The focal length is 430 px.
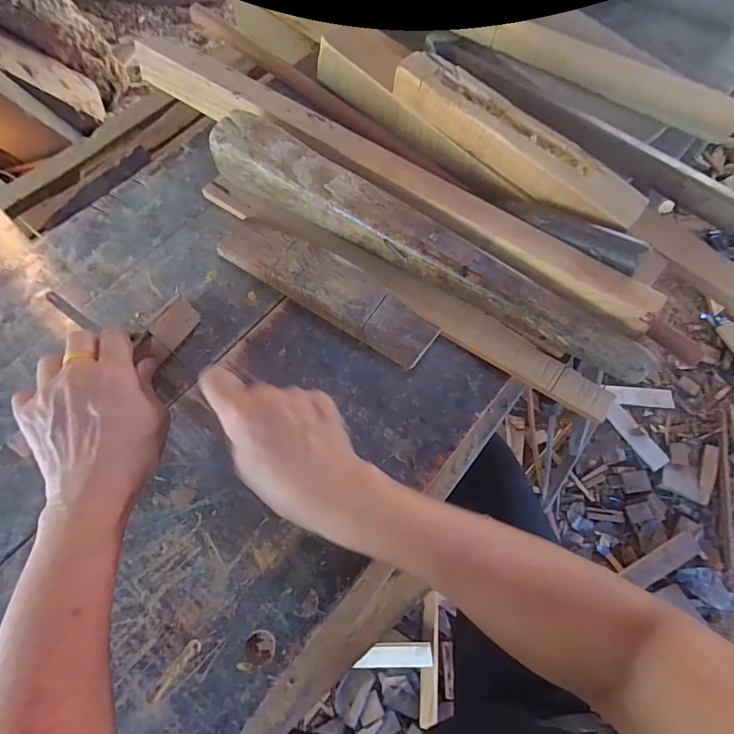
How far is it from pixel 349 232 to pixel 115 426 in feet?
0.776

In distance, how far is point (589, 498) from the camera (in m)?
1.001

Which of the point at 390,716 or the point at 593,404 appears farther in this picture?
the point at 390,716

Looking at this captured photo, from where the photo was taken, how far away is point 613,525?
972mm

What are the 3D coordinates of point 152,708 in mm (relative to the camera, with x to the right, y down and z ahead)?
(-140, 223, 279)

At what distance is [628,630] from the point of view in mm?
241

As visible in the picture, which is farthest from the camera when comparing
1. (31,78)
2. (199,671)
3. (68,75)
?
(68,75)

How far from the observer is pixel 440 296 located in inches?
14.91

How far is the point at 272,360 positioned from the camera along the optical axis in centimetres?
36.7

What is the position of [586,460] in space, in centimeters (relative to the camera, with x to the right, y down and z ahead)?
(52.6, 22.5, 102.5)

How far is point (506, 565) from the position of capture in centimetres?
25.1

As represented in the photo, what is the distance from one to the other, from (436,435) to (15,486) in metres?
0.329

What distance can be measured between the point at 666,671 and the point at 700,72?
2.229ft

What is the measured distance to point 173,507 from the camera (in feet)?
1.060

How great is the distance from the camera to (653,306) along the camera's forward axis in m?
0.331

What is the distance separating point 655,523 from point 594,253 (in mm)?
890

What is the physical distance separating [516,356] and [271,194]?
263mm

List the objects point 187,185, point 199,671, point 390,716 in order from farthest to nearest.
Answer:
1. point 390,716
2. point 187,185
3. point 199,671

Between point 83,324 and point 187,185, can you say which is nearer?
point 83,324

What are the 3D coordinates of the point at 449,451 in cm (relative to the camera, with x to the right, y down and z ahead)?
(6.6, 6.8, 34.5)

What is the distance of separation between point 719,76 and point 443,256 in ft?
1.656

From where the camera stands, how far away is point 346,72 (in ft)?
1.468

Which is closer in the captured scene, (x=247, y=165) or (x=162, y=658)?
(x=162, y=658)
